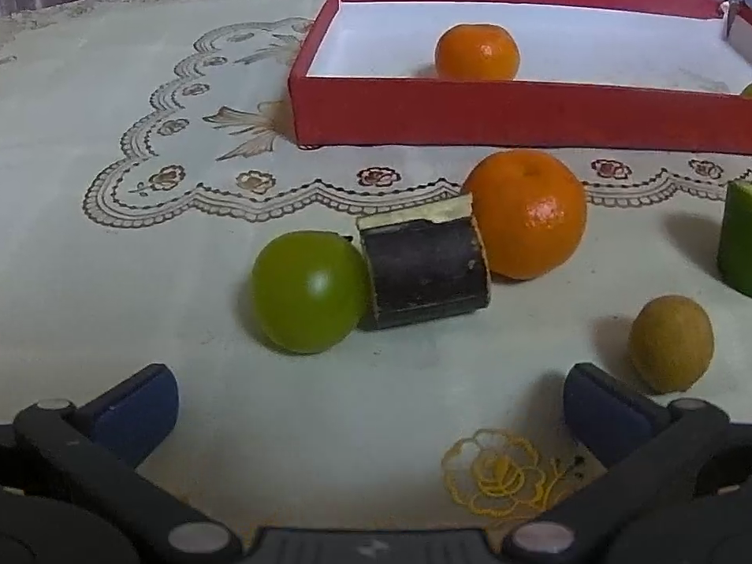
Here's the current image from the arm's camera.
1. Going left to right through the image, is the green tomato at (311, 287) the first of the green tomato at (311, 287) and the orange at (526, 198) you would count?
yes
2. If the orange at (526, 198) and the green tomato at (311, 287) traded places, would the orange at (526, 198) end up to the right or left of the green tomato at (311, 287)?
left
